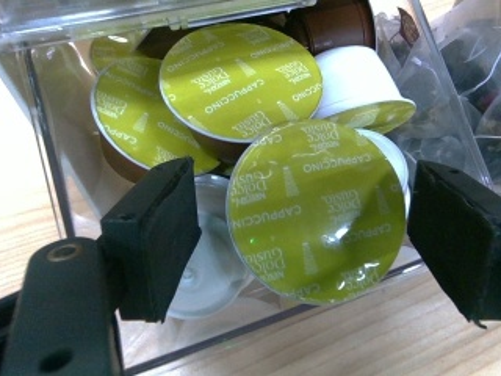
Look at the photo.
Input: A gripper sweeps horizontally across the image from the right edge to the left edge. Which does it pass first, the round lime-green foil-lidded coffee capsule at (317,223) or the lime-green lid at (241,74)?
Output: The round lime-green foil-lidded coffee capsule
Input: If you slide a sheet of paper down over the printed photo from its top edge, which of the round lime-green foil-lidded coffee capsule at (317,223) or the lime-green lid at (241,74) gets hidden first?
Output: The lime-green lid
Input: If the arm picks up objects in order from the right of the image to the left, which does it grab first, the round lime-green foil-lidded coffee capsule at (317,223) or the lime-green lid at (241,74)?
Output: The round lime-green foil-lidded coffee capsule
